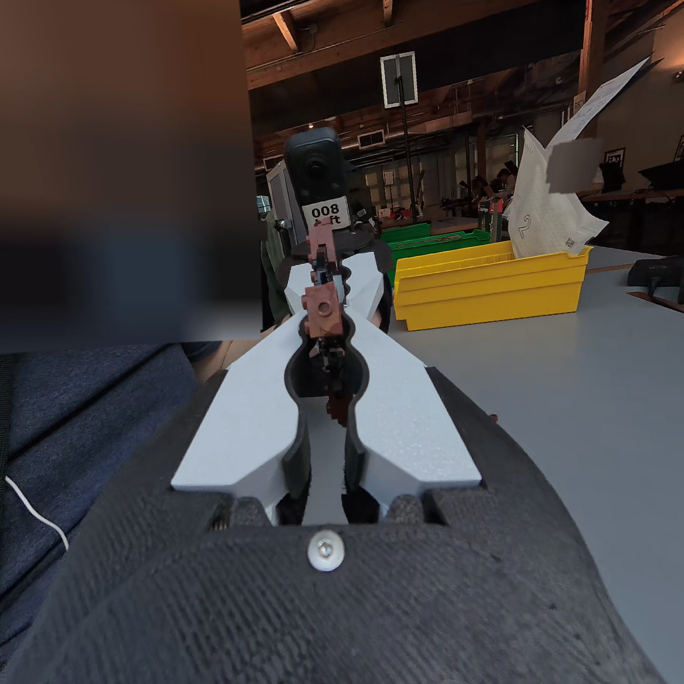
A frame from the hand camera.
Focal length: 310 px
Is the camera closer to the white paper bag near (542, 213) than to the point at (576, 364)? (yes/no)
No
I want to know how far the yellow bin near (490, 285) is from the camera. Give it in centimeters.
50.4cm
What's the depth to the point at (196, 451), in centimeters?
7.0cm
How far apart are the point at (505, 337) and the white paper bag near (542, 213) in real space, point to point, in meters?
0.225m
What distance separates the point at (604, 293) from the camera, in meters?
0.566m
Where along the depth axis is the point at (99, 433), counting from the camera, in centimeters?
23.1cm
